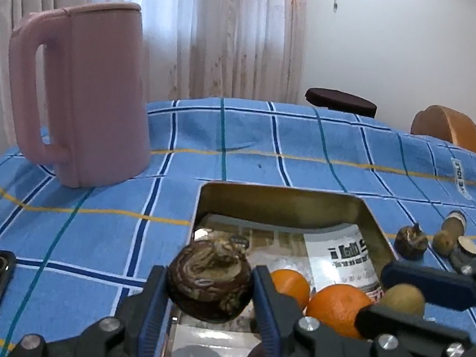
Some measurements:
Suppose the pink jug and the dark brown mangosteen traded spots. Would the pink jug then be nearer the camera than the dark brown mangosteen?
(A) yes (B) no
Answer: A
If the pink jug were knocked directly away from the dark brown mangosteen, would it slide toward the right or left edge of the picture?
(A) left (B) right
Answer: A
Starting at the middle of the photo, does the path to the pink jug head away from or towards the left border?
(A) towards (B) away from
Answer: A
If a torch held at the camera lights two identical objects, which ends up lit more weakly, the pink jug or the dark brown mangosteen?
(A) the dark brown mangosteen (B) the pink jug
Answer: B
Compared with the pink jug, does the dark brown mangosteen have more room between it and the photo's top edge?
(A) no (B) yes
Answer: B
